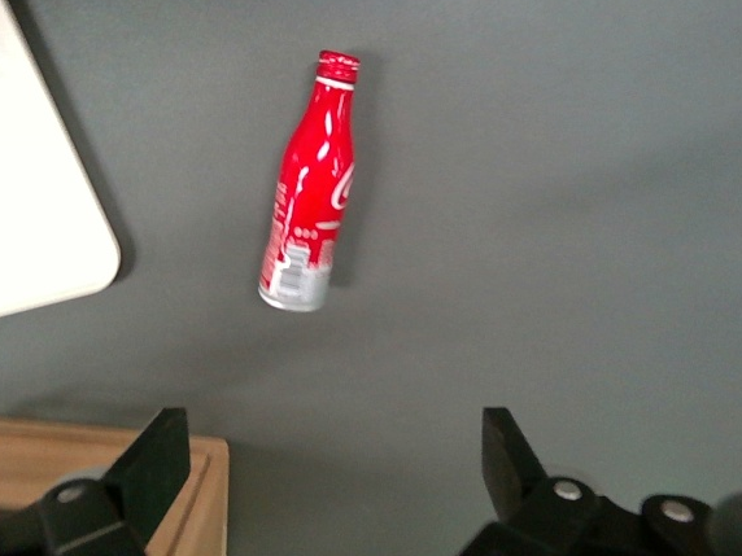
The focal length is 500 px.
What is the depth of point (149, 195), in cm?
39.3
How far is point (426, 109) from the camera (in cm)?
37.3
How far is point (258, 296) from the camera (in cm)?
42.4
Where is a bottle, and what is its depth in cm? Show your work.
Location: (317, 167)
Edges: (285, 308), (343, 54)
Span in pixels = sqrt((343 - 285)^2 + (308 - 54)^2) = 261 px
Actual span: about 18.2 cm
Distance = focal length * actual span / span in pixels = 500 * 18.2 / 261 = 34.9 cm
